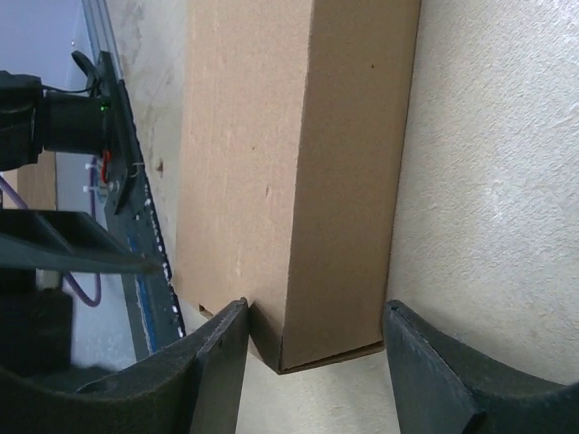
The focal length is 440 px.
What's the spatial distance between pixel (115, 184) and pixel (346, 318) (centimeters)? About 37 cm apart.
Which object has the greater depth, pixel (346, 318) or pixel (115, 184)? pixel (115, 184)
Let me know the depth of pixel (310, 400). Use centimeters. Maybe 21 cm.
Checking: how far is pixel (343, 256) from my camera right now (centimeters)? Somewhere near 15 cm.
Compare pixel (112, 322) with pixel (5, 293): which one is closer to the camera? pixel (5, 293)
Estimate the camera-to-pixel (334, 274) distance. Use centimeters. Its depth is about 15 cm.
